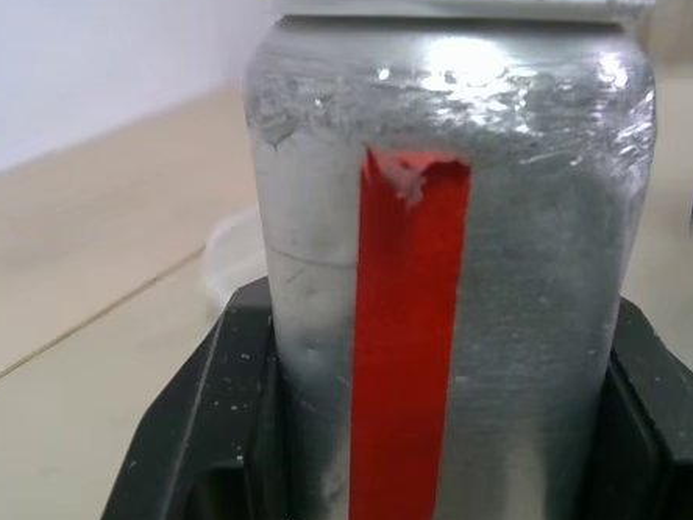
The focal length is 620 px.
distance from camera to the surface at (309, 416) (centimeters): 7
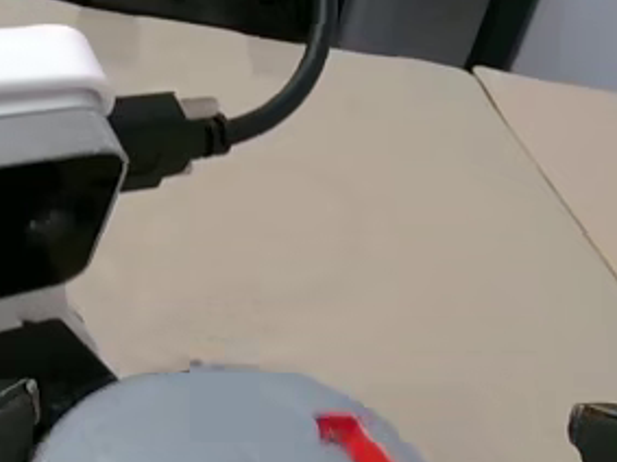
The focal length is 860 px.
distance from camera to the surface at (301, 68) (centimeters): 20
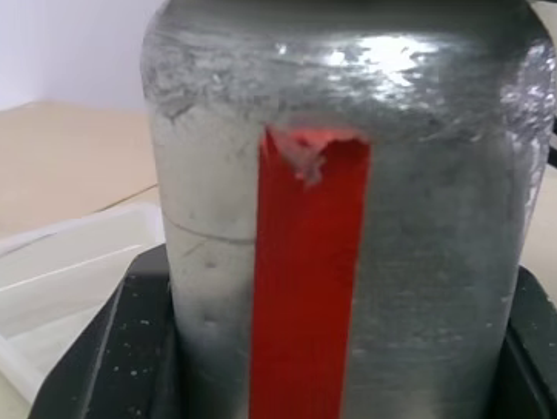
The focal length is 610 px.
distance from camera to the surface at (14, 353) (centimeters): 24
